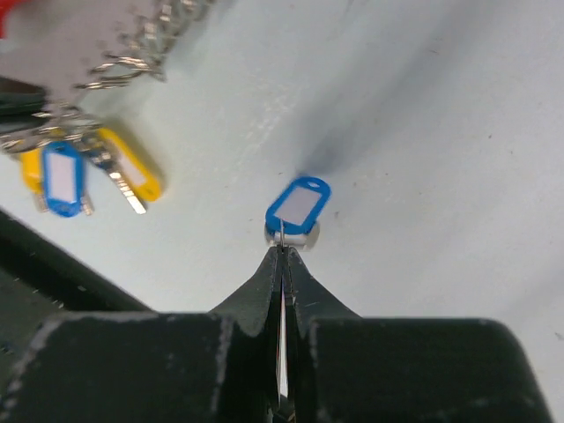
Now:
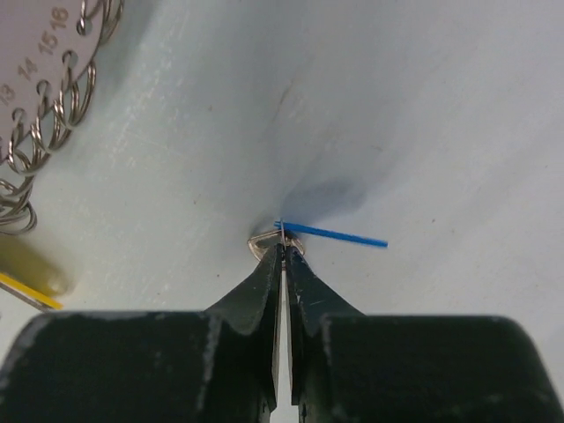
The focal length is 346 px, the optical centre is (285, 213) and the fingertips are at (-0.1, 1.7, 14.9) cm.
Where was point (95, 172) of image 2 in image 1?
[198, 79]
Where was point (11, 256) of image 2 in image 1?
[120, 142]
